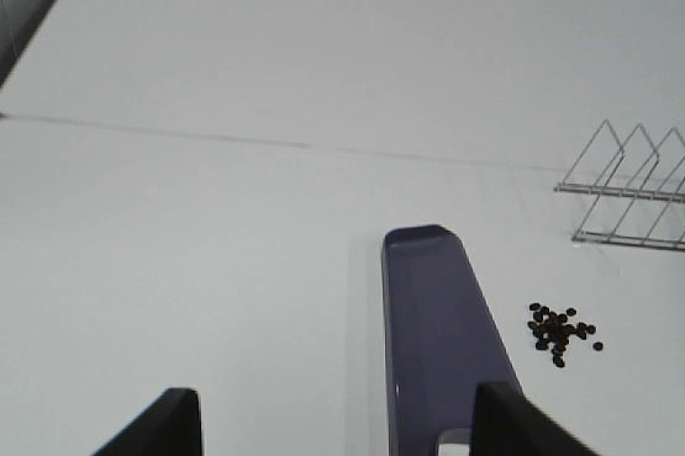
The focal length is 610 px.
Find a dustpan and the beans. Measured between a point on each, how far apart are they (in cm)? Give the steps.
Dustpan: at (428, 370), depth ≈ 47.7 cm
Beans: at (562, 332), depth ≈ 52.5 cm
Difference in the image plane ≈ 12.4 cm
Depth difference = 52.5 − 47.7 = 4.8 cm
Total distance = √(difference in the image plane² + depth difference²) = √(12.4² + 4.8²) = 13.3 cm
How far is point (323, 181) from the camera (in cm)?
61.1
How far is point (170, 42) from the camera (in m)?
0.73
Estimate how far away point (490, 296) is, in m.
0.54
